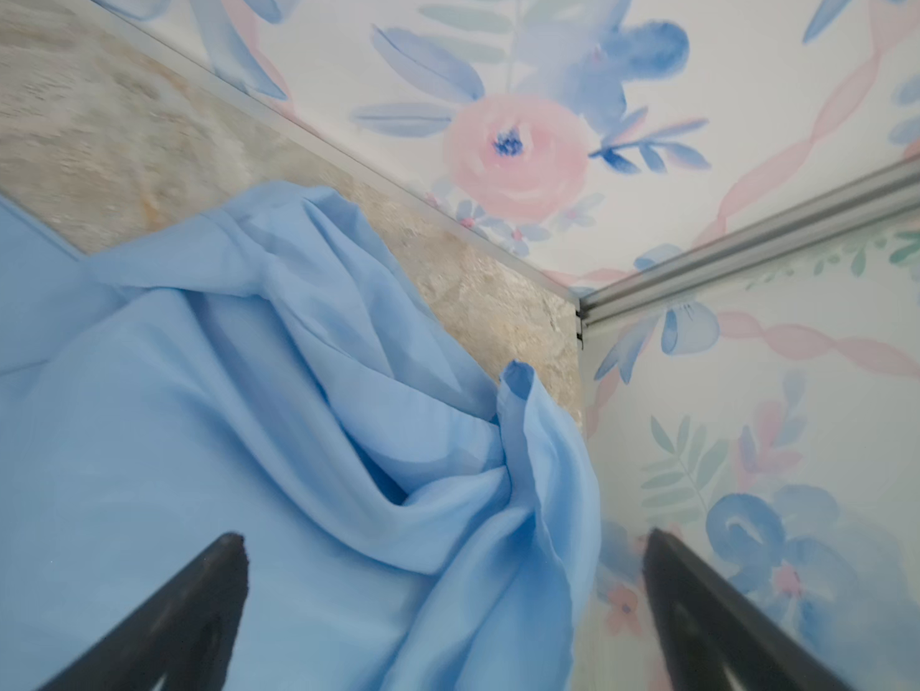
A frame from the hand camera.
The lateral shift required before the jaws line up with the royal-blue garment located at x=273, y=404 is 7.8 centimeters to the left.
The royal-blue garment located at x=273, y=404 sits 19.1 centimeters from the camera.
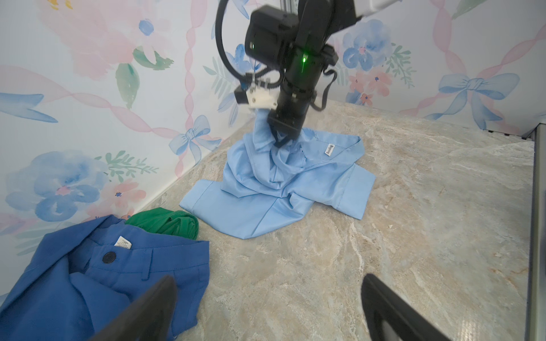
The lateral shift required before the jaws line up with the green cloth located at x=158, y=220 is 23.3 centimeters to the left.
The green cloth located at x=158, y=220 sits 40.9 centimeters from the camera.
